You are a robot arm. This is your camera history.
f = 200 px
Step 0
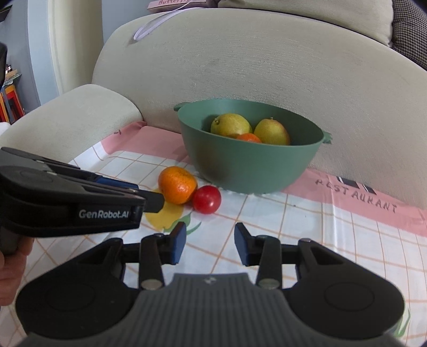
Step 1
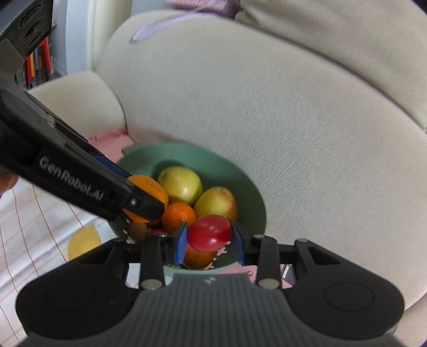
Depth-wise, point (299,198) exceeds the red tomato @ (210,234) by 11 cm.
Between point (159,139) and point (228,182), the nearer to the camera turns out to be point (228,182).
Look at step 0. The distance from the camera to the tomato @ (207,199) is 18 cm.
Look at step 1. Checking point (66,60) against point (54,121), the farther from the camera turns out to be point (66,60).
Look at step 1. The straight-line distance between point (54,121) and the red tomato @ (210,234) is 15 cm.
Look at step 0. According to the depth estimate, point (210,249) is 16 cm from the camera.
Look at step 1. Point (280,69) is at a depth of 22 cm.
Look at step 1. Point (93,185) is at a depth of 9 cm.
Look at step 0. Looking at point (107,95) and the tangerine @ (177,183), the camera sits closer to the tangerine @ (177,183).
